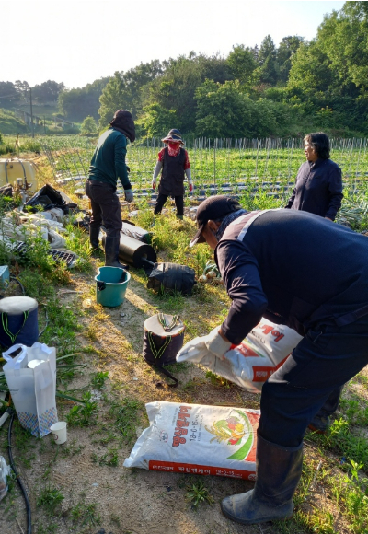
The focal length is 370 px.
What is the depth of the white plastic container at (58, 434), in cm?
222.9
